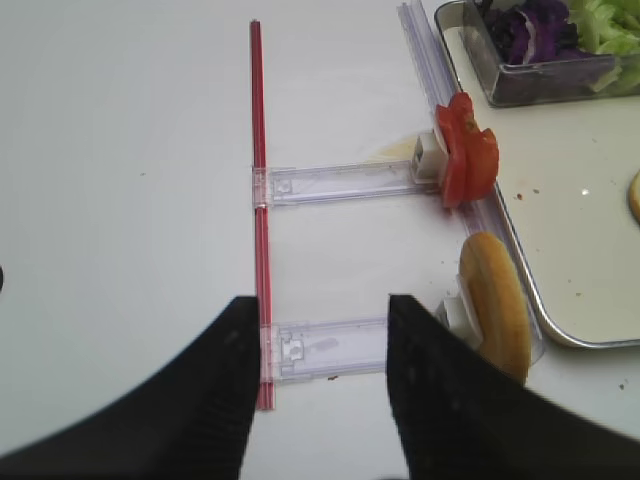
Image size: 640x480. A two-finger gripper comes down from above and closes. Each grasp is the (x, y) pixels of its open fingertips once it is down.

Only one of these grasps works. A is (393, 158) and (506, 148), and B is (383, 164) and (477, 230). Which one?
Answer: A

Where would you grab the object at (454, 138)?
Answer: [[405, 132], [511, 179]]

